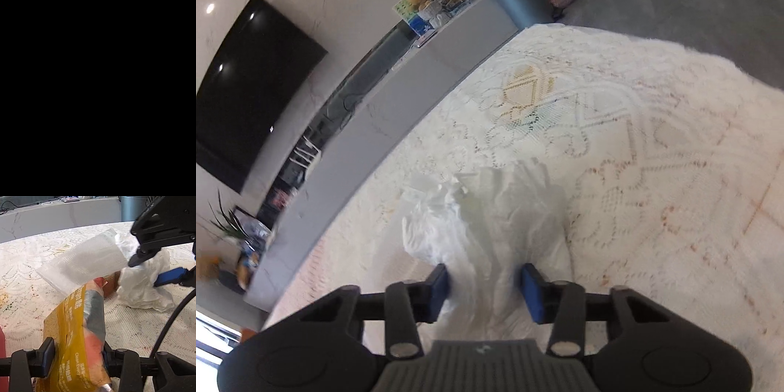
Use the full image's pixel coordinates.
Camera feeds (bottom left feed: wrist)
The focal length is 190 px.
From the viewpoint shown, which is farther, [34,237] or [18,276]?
[34,237]

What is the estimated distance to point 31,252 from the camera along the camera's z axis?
377 millimetres

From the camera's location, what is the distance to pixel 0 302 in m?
0.250

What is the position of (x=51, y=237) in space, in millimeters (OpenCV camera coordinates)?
(-116, -144, 446)

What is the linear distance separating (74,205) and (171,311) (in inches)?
58.41

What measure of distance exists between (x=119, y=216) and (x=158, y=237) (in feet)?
5.312

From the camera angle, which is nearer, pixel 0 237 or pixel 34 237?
pixel 34 237

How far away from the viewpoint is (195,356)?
0.171m

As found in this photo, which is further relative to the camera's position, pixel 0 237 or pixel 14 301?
pixel 0 237

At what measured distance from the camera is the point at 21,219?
4.494ft

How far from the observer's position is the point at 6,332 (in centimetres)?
20.7

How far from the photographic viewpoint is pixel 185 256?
1.127 ft

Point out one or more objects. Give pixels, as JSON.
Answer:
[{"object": "yellow snack bag", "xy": [75, 331]}, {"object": "clear bubble-wrap pouch", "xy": [82, 261]}]

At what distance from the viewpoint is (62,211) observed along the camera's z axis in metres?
1.455

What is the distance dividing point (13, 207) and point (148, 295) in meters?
1.720

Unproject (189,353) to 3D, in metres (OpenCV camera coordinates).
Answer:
(0.098, 0.062, 0.174)

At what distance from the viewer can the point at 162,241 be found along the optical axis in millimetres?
162

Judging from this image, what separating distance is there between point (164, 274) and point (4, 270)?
0.919 ft
